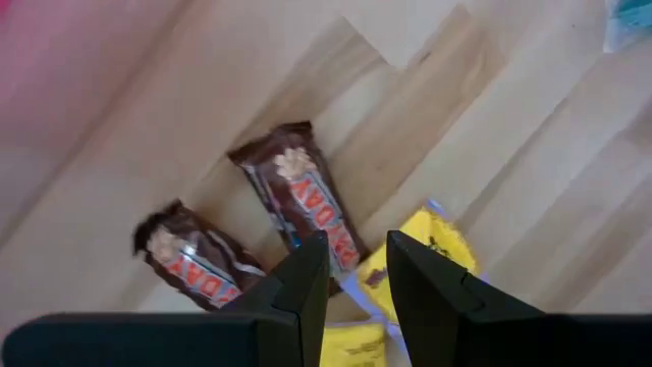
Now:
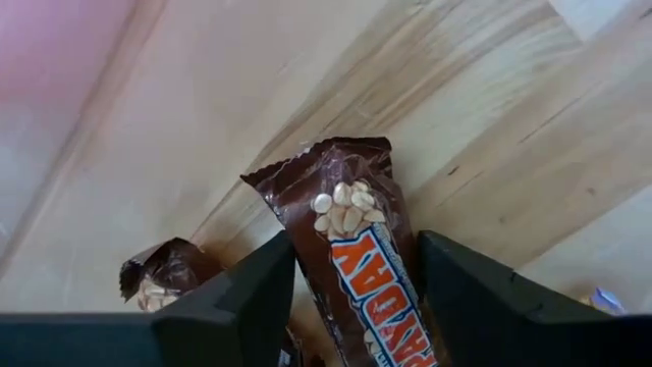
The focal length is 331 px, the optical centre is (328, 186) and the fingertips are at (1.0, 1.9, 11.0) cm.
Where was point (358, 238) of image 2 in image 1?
[303, 178]
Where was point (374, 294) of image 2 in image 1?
[317, 208]
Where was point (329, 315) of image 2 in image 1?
[287, 225]
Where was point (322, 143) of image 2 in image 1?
[276, 127]
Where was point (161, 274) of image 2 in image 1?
[171, 224]
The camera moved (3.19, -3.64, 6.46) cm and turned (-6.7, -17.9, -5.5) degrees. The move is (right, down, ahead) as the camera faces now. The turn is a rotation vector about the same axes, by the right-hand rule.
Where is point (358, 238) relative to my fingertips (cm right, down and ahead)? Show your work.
Same point in image 1: (303, 178)
Lens distortion: small
With the camera's turn undone = (303, 178) rotated by (6.7, 17.9, 5.5) degrees = (411, 141)
Disparity in y = 141 - 238 = -97 px
Pixels from centre = 141 - 186 = -45 px
Depth = (focal length · move down - pixels from centre · move ahead) / disparity = (331 · (-3.64) - (-45) · 6.46) / (-97) = (-1204.84 - (-290.7)) / (-97) = -914.14 / (-97) = 9.4 cm
Right of the camera = (x - centre x) · depth / focal length = (358 - 328) · 9.4 / 331 = 0.9 cm
Down from the camera = (y - centre y) · depth / focal length = (238 - 186) · 9.4 / 331 = 1.5 cm
From the fingertips = (right, down, depth) - fingertips = (0.9, 1.5, 9.4) - (1.0, 1.9, 11.0) = (-0.1, -0.4, -1.6) cm
Would closing now pinch that exact spot? yes
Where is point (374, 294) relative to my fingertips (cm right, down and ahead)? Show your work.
Same point in image 1: (317, 208)
Lens distortion: small
With the camera's turn undone = (317, 208) rotated by (6.7, 17.9, 5.5) degrees = (423, 173)
Disparity in y = 173 - 294 = -121 px
Pixels from centre = 173 - 186 = -13 px
Depth = (focal length · move down - pixels from centre · move ahead) / disparity = (331 · (-3.64) - (-13) · 6.46) / (-121) = (-1204.84 - (-83.98)) / (-121) = -1120.86 / (-121) = 9.3 cm
Right of the camera = (x - centre x) · depth / focal length = (374 - 328) · 9.3 / 331 = 1.3 cm
Down from the camera = (y - centre y) · depth / focal length = (294 - 186) · 9.3 / 331 = 3.0 cm
From the fingertips = (right, down, depth) - fingertips = (1.3, 3.0, 9.3) - (1.0, 1.9, 11.0) = (0.3, 1.1, -1.7) cm
Would closing now pinch that exact spot? yes
